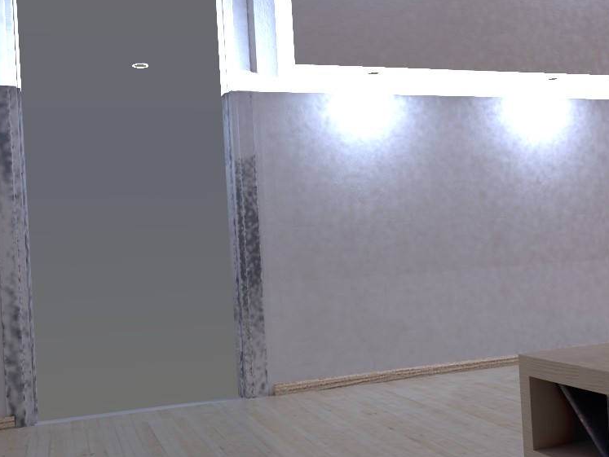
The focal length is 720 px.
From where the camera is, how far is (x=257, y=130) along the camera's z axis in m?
3.12

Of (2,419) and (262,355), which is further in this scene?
(262,355)

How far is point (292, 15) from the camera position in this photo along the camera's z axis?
296 cm

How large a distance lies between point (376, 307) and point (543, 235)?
974mm

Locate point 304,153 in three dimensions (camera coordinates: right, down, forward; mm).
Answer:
(1, -329, 3188)

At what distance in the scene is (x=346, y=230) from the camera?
3.23 meters

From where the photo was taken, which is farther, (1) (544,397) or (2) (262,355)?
(2) (262,355)

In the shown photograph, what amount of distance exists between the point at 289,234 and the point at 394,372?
2.61 ft

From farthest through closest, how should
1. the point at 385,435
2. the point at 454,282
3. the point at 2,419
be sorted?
the point at 454,282 > the point at 2,419 > the point at 385,435

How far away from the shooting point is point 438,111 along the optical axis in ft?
11.2

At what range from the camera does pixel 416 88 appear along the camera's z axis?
338 centimetres

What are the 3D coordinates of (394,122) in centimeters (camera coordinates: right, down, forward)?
(42, -49, 334)

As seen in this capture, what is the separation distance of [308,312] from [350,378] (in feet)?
1.15

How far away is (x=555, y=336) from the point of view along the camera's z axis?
3575 millimetres

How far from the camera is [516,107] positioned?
3560 millimetres

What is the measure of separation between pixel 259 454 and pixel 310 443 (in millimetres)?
177

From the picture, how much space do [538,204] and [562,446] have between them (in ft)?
6.15

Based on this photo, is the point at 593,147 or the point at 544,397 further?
the point at 593,147

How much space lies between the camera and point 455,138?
3.44 m

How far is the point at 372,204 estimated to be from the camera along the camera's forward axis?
10.8 feet

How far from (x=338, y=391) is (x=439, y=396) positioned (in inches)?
17.8

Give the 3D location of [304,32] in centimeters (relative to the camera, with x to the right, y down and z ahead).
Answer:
(0, -80, 298)

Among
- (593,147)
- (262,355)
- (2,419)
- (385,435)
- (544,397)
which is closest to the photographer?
(544,397)
